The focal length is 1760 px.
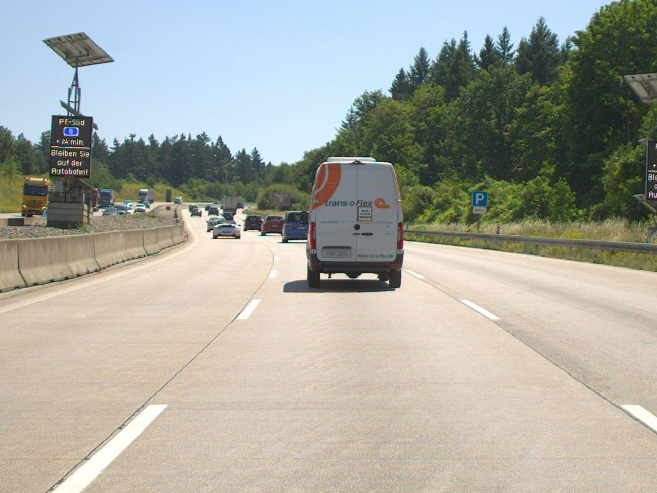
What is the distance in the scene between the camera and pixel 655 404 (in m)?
14.3

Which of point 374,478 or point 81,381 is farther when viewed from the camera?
point 81,381

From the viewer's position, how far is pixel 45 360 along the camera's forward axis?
18553mm

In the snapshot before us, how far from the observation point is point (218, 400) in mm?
14648

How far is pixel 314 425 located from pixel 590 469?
9.20ft

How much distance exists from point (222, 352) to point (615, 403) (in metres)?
6.35

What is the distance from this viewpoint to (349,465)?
35.5 feet

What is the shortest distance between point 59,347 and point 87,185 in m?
40.4

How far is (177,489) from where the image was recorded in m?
9.84

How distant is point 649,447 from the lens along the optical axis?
11635 mm

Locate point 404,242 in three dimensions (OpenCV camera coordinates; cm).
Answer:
(150, -7, 3448)

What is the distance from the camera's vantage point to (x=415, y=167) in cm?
3486

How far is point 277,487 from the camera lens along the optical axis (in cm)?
996

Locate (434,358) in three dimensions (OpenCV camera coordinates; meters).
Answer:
(1.14, 1.19, 18.81)

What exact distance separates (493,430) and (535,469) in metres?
1.96

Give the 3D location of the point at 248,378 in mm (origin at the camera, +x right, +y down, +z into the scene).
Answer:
(-752, 1234, 16515)

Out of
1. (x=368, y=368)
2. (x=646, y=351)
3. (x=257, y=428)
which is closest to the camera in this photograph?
(x=257, y=428)

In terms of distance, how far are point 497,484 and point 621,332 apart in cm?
1341

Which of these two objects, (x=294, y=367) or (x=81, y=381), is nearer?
(x=81, y=381)

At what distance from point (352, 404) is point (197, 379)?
2597 millimetres

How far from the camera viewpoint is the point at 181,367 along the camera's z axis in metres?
17.8

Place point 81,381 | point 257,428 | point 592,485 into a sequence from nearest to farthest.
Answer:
point 592,485, point 257,428, point 81,381

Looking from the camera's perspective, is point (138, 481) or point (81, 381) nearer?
point (138, 481)
